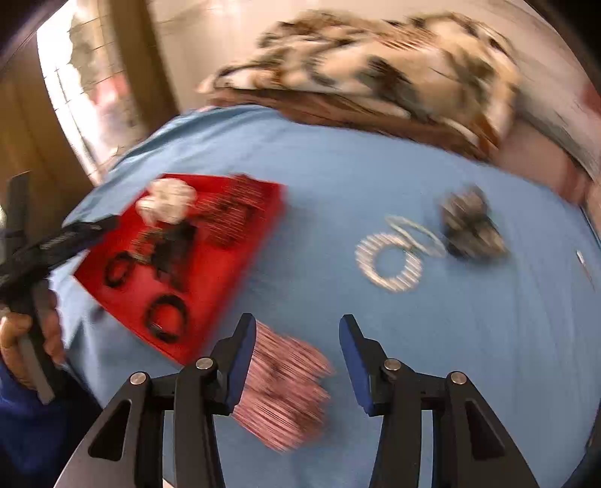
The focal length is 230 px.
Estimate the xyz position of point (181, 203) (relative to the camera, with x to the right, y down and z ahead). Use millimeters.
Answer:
(-167, -82, 300)

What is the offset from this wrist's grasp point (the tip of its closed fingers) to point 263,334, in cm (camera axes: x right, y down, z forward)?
(-2.6, 2.0, 3.8)

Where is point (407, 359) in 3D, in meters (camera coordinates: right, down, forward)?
(0.096, 0.087, 0.170)

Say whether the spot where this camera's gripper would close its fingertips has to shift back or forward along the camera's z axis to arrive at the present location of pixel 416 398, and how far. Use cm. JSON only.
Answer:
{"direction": "back", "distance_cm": 7.3}

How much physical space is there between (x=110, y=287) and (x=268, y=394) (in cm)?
25.2

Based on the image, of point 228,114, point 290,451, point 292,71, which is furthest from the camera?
point 228,114

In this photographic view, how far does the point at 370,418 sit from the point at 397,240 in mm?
193

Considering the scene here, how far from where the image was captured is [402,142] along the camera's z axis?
42.0cm

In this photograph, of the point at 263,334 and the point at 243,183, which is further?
the point at 243,183

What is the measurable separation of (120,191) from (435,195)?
638mm

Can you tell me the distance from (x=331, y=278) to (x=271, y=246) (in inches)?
3.19

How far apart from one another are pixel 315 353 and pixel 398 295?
107 mm

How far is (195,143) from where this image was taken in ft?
1.63

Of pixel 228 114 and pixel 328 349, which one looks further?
pixel 228 114

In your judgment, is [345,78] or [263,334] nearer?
[263,334]

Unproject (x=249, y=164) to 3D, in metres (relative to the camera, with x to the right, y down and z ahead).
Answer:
(-0.085, -0.172, 0.387)

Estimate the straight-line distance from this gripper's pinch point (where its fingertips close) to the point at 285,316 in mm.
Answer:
82

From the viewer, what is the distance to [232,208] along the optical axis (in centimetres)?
26.5

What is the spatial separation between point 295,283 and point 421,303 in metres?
0.13

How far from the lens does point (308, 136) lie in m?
0.45

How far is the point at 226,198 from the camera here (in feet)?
0.90

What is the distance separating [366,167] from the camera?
13.94 inches

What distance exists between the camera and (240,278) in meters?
0.23

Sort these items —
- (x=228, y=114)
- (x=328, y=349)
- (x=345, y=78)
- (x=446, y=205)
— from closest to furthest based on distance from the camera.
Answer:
1. (x=328, y=349)
2. (x=446, y=205)
3. (x=345, y=78)
4. (x=228, y=114)

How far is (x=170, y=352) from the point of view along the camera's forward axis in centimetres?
18.1

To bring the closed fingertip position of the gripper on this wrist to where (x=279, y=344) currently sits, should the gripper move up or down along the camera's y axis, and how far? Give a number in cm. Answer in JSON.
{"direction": "down", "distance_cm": 2.6}

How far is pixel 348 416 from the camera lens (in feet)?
0.48
